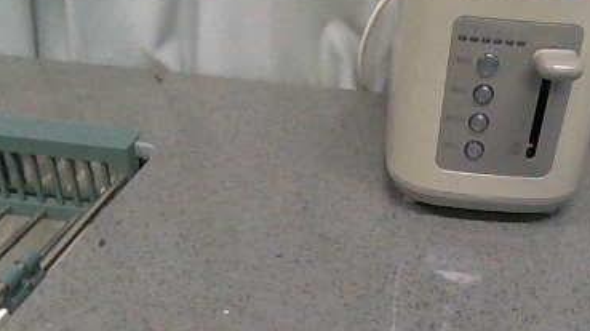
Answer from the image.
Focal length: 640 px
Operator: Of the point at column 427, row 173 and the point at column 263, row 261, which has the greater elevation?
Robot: the point at column 427, row 173
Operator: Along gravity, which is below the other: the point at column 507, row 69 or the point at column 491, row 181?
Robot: the point at column 491, row 181
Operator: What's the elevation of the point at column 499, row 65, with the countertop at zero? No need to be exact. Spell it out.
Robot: thirteen centimetres
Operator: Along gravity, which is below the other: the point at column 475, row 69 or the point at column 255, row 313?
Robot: the point at column 255, row 313
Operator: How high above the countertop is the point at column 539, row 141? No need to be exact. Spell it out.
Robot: seven centimetres
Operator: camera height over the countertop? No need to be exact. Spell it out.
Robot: twenty-six centimetres
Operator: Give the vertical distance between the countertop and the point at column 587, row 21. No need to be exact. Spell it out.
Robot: sixteen centimetres
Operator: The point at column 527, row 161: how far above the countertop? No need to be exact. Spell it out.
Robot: six centimetres
